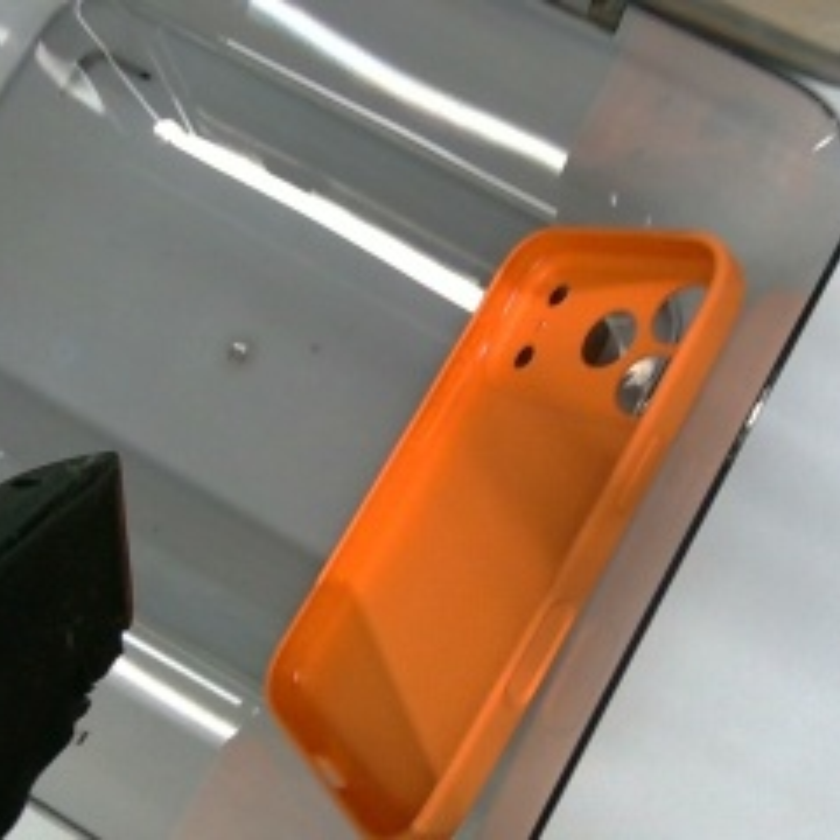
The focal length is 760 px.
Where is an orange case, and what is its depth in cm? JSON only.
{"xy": [540, 435], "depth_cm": 19.7}
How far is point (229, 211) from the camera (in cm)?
23.5
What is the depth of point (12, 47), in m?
0.244
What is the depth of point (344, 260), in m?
0.232
